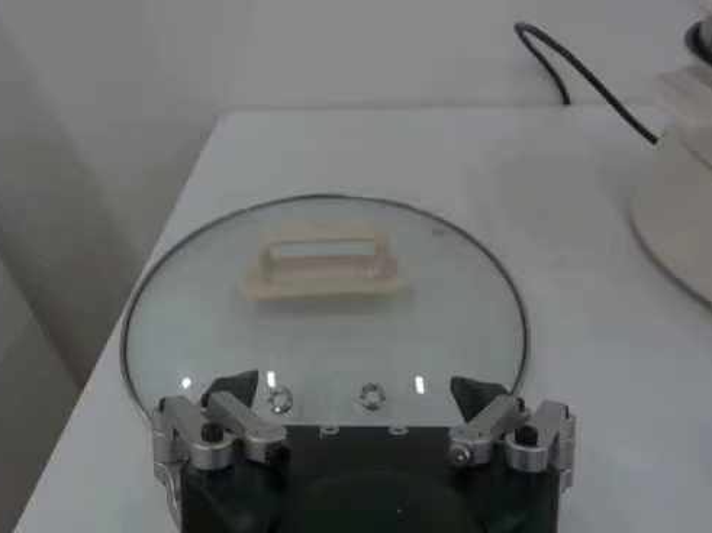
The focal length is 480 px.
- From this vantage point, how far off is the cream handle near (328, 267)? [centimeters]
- roughly 32.5 cm
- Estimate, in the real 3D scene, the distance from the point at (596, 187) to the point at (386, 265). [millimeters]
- roughly 276 mm
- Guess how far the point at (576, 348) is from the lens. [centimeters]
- roughly 32.6 cm
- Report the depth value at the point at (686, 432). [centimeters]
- roughly 27.9 cm
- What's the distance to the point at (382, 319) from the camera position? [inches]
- roughly 13.1 in
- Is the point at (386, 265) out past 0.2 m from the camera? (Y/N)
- Y
